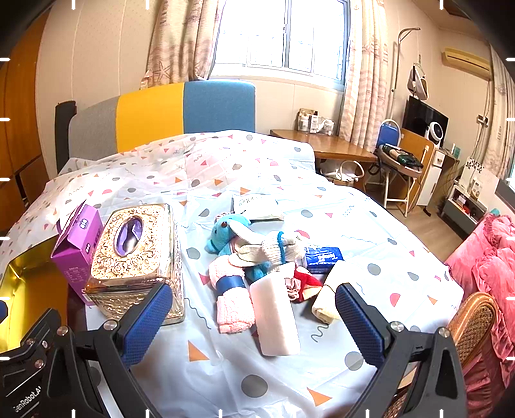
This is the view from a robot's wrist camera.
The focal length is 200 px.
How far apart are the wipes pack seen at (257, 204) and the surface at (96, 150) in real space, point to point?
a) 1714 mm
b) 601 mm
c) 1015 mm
c
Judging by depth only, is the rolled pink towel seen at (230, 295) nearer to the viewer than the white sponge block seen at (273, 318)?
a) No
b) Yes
a
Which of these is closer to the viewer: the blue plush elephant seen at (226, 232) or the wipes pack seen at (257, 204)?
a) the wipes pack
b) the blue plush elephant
b
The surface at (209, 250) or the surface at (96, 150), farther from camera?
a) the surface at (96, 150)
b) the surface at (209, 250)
a
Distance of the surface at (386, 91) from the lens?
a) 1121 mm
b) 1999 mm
a
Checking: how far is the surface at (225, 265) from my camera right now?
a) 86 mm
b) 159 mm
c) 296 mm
c
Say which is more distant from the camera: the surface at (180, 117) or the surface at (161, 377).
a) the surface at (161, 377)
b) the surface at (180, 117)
b
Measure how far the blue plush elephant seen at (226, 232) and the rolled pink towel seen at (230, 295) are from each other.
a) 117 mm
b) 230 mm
a
